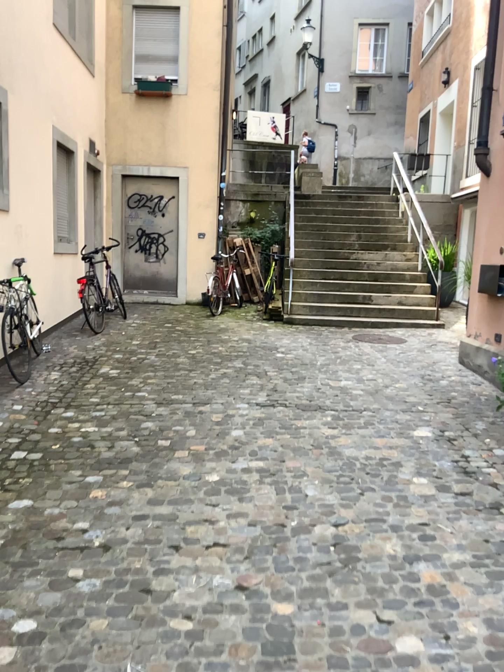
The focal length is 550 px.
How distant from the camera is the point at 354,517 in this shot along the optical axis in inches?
114

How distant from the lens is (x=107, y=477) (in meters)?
3.32

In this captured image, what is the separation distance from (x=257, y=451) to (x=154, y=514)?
38.8 inches

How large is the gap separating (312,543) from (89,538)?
1084mm

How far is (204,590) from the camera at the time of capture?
7.66 ft

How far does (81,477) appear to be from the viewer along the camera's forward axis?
10.9 feet

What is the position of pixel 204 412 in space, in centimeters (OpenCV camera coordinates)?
(-37, 67, 445)

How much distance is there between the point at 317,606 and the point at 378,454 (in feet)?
5.17

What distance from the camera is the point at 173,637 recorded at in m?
2.08

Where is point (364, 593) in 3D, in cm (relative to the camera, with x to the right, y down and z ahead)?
(48, 111, 233)

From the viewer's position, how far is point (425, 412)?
4.50 m

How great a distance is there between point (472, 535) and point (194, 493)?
148cm

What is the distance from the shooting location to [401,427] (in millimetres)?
4164

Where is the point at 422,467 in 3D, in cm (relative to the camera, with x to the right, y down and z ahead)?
(108, 87, 349)

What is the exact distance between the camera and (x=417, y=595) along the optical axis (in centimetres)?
231

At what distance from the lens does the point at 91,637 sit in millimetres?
2070
